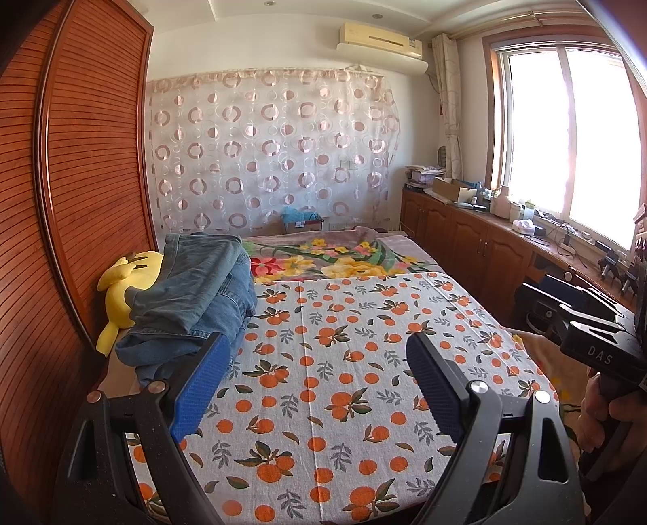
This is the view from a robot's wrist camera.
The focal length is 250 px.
The estimated depth of the folded jeans @ (x=194, y=299) from the camera is 0.30 meters.
From where the picture was taken, the orange-print sheet @ (x=344, y=364) is about 0.35 meters away.
Looking at the surface at (x=133, y=345) and the floral blanket @ (x=332, y=259), the camera sits closer to the surface at (x=133, y=345).
From the lens, the surface at (x=422, y=97) is about 1.88 meters away.
Straight-line distance, the orange-print sheet @ (x=344, y=364) to the floral blanket @ (x=332, y=259): 0.95 meters.
